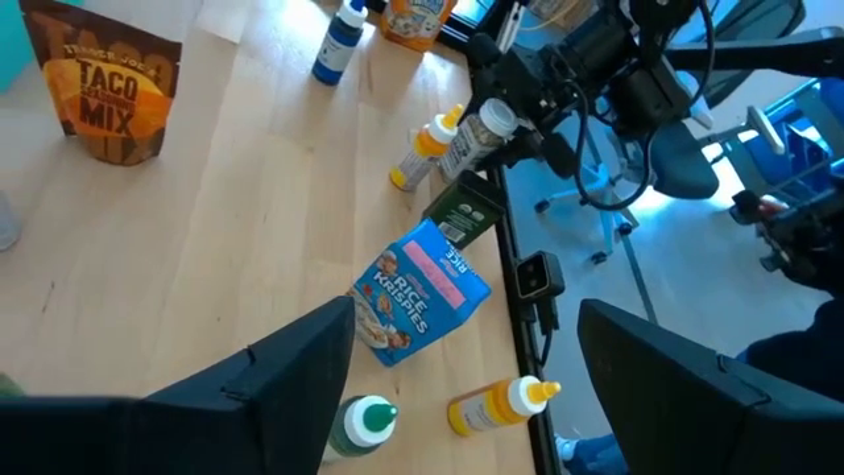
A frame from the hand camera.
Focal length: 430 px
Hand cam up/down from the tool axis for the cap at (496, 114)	up
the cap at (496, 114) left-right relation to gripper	right
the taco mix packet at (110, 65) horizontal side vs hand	left
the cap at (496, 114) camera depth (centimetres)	46.4
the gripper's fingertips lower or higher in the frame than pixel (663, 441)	higher
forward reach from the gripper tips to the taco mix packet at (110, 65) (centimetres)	20.0
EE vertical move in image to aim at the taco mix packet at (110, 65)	up
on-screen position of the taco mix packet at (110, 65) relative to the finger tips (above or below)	above
